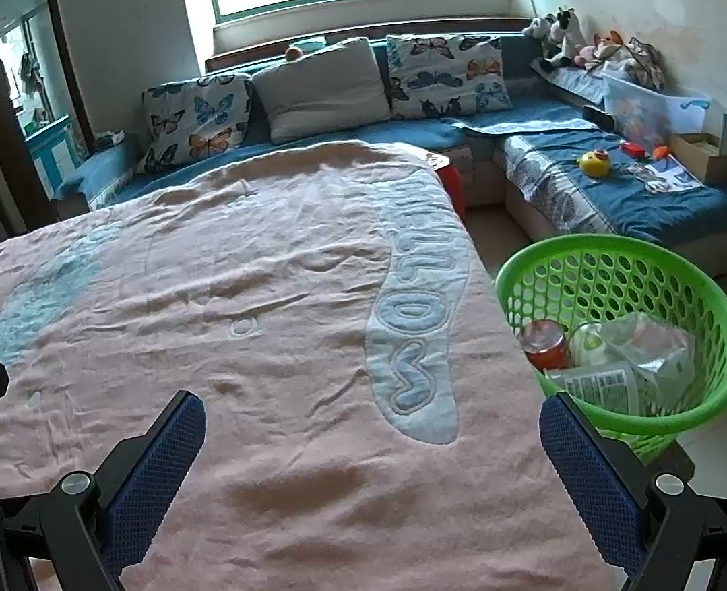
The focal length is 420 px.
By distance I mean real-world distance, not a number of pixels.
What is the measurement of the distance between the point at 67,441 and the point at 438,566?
0.290 m

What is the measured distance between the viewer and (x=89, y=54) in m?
1.659

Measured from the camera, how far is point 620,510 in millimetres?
62

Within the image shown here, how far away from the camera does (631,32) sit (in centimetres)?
131.4

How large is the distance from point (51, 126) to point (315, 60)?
272.0 cm

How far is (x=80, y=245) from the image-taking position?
543 millimetres

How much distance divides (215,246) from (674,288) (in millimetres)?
536

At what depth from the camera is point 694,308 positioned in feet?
1.146

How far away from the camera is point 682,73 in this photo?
3.682 feet

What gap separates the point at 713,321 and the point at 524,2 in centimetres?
272.3

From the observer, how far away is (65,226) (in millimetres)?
629

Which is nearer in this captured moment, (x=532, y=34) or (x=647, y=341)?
(x=647, y=341)

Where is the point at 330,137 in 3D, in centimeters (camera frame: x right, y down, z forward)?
(-14.8, -69.2, 173.5)

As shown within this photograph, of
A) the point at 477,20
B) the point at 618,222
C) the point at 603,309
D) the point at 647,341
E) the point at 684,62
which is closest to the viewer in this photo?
the point at 647,341

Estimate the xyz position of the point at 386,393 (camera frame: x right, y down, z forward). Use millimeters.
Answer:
(15, 66, 274)

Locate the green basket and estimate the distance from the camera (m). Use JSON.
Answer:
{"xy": [705, 315], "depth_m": 0.331}

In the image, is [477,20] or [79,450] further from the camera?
[477,20]

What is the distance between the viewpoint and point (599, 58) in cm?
148.6
